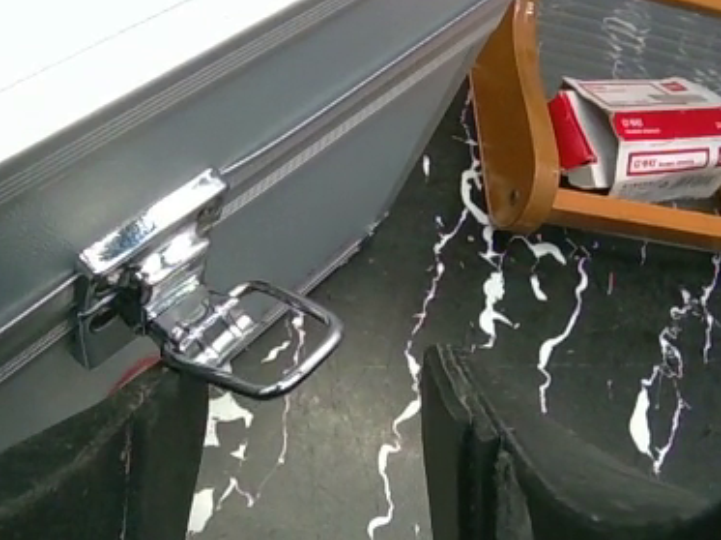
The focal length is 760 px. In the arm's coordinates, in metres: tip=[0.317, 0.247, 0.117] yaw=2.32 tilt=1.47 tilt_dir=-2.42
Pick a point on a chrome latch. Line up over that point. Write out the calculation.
Chrome latch: at (209, 308)
Where the gripper would land: (237, 503)
Gap right in the image: about -0.022 m
Gap up in the image: about 0.000 m
Image right, in the arm's axes = (cos(yaw), sin(yaw)) = (cos(2.32), sin(2.32)) = (-0.681, 0.732)
Image up, in the arm's axes = (-sin(yaw), cos(yaw)) = (-0.732, -0.681)
Move = gap right * image right + gap up * image up = -0.022 * (-0.681, 0.732) + 0.000 * (-0.732, -0.681) = (0.015, -0.016) m
Target = tip + move = (0.317, 0.247) + (0.015, -0.016) = (0.332, 0.231) m
Length of the move = sqrt(0.015^2 + (-0.016)^2) = 0.022 m
Lined up before moving (within 0.02 m)? 0.022 >= 0.02, so no
